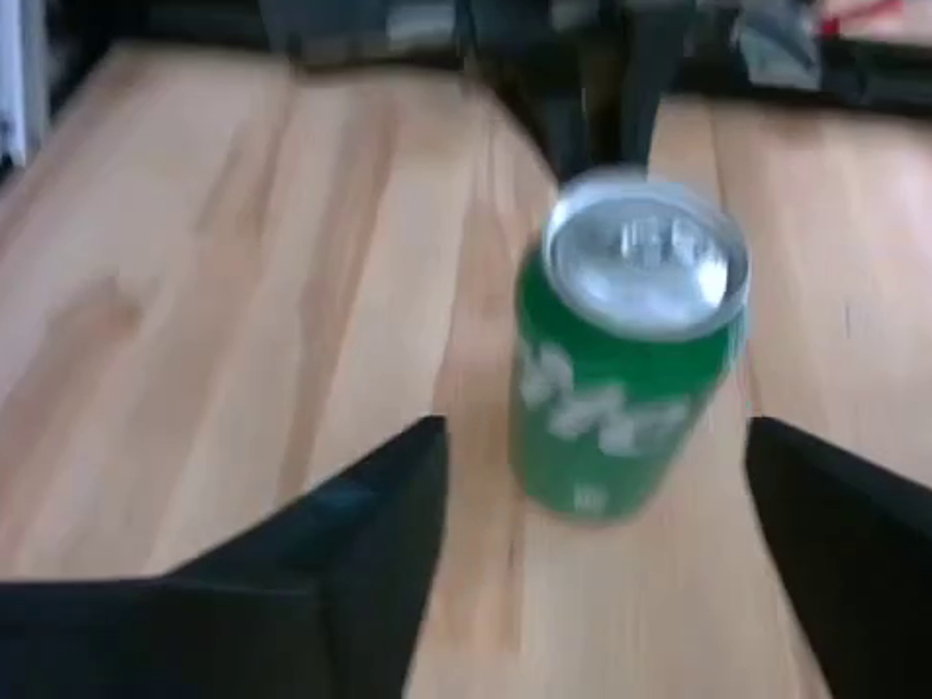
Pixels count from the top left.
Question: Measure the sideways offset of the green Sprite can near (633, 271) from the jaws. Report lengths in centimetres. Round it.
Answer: right 1

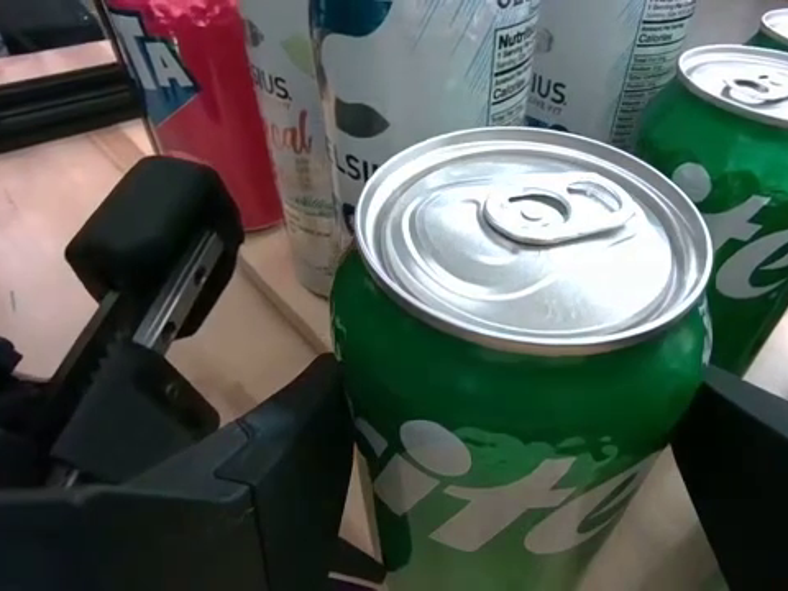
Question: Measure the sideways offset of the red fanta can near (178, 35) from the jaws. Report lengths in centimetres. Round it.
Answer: left 12

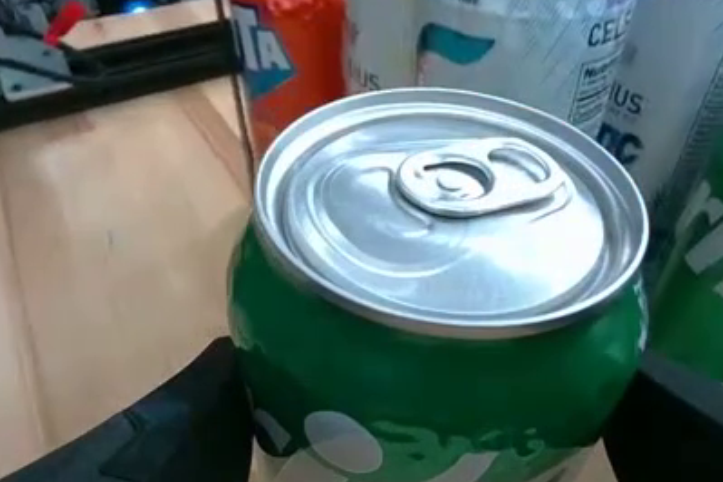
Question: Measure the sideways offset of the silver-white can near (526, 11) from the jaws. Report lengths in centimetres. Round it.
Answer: right 2

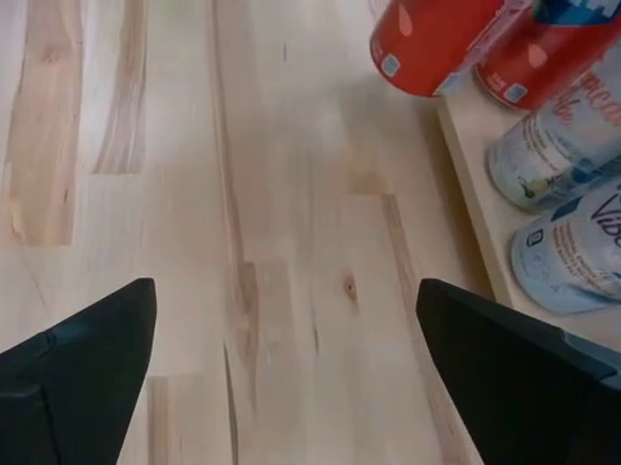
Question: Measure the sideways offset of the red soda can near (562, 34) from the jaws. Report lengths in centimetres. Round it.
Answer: right 16

